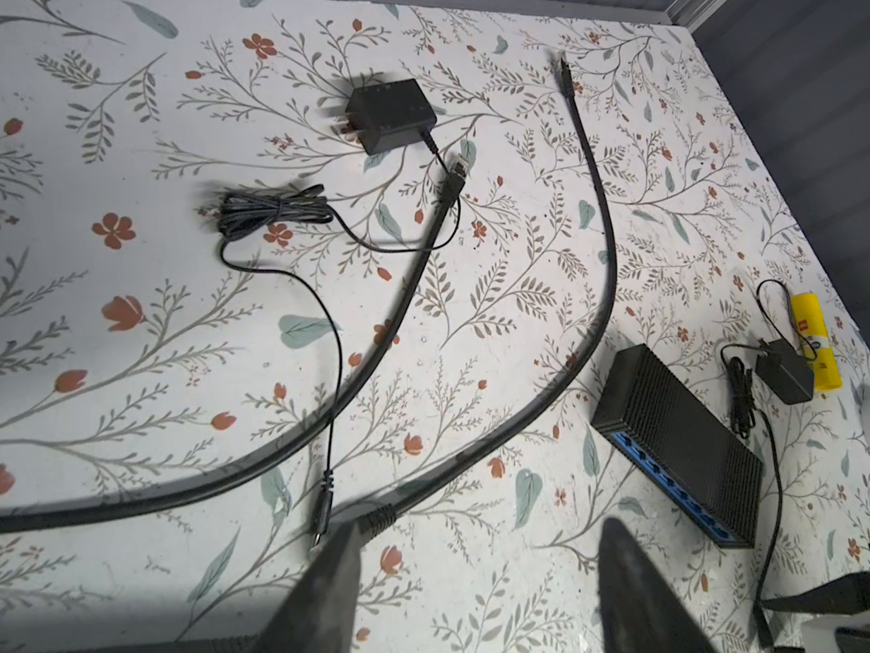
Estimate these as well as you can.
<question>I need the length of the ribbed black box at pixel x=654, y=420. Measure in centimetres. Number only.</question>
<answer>14.5</answer>
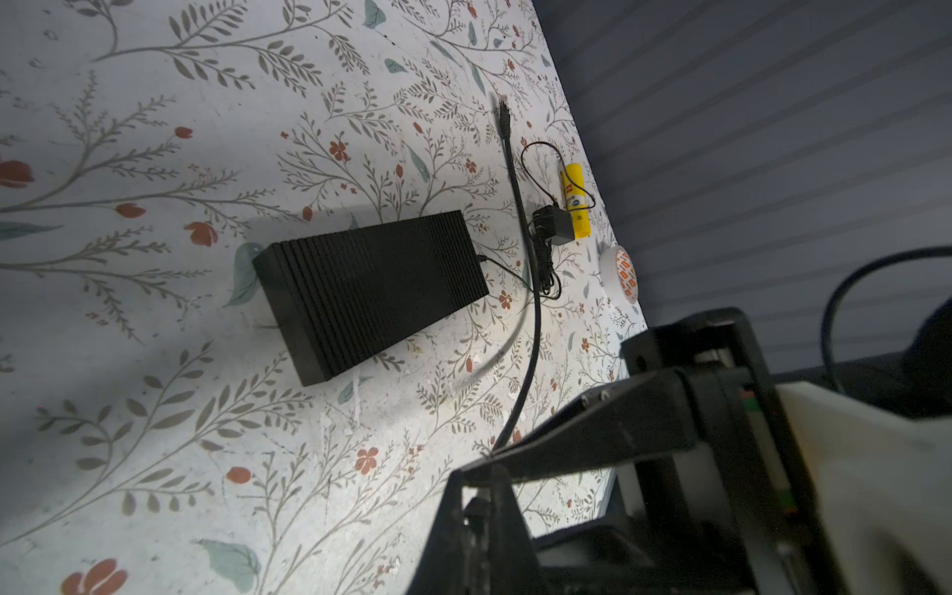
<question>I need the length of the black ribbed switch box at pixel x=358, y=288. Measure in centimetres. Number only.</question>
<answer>13.9</answer>
